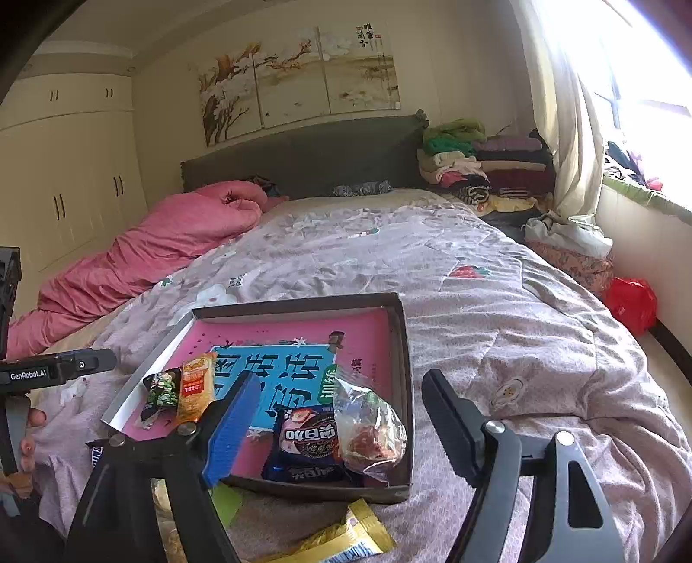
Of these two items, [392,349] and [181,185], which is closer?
[392,349]

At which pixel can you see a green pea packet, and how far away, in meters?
(162, 390), 0.216 meters

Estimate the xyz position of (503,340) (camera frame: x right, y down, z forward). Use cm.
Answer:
(16.3, 3.8, 23.3)

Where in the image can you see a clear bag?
[368, 433]

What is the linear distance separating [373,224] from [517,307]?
0.569 metres

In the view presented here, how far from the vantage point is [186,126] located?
184.1 cm

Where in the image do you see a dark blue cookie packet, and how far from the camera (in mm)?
[307, 442], 158 mm

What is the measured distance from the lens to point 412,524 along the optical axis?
113 mm

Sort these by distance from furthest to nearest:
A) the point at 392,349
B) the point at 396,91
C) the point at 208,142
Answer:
the point at 208,142
the point at 396,91
the point at 392,349

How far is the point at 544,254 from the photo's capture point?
1050 mm

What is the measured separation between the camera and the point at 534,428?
16.0cm

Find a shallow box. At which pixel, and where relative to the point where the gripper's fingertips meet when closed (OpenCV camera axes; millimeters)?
(402, 338), offset (56, -3, 117)

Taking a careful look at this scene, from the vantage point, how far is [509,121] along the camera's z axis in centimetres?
155.6

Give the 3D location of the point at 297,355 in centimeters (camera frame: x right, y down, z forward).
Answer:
(-4.9, 5.7, 28.0)

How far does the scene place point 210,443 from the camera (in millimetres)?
64

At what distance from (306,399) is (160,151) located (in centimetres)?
303.0

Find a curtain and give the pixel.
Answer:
(571, 152)

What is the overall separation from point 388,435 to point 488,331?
0.599 feet

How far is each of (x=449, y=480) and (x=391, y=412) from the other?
2.86 inches

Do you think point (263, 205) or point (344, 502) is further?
point (263, 205)

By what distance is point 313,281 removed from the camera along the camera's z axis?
465 millimetres

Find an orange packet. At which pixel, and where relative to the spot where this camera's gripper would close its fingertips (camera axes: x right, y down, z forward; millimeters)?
(197, 386), offset (-144, 45, 94)

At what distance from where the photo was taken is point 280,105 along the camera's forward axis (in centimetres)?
179.0
